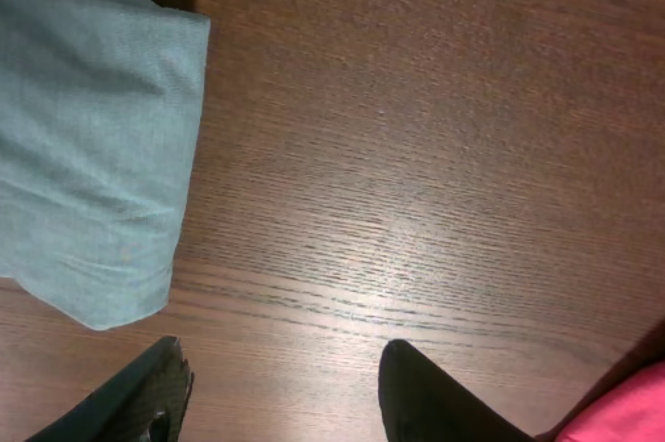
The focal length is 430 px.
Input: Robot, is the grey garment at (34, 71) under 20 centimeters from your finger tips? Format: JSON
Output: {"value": true}
